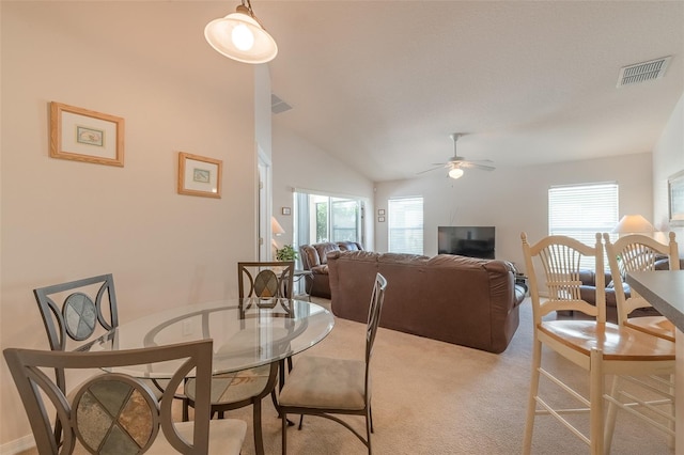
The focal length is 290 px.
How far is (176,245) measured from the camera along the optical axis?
235 cm

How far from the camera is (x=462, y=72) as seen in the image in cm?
310

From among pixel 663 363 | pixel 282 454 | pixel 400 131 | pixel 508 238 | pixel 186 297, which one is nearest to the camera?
pixel 663 363

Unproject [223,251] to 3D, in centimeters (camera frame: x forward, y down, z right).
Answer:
(271, 23, -111)

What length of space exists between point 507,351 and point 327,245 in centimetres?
363

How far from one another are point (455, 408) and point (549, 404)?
0.66 meters

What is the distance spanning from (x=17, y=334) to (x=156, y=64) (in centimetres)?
198

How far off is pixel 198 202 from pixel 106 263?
2.61 ft

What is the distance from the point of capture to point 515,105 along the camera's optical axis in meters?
3.56

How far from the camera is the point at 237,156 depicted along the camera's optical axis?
9.23 ft

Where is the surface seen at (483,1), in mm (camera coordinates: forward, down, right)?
(2285, -1785, 1118)

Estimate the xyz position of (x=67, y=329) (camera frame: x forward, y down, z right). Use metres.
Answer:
(1.47, 0.52, -1.39)

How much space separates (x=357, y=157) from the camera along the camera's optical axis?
239 inches

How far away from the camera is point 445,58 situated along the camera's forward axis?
116 inches

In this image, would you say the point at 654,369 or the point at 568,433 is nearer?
the point at 654,369

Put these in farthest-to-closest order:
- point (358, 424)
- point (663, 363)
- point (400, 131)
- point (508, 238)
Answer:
point (508, 238) → point (400, 131) → point (358, 424) → point (663, 363)

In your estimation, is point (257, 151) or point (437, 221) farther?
point (437, 221)

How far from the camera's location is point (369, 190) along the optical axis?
24.1ft

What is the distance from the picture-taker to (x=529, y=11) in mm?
2303

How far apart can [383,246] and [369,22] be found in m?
5.35

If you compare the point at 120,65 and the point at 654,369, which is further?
the point at 120,65

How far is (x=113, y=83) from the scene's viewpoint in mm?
2000

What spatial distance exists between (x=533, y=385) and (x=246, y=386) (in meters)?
1.48
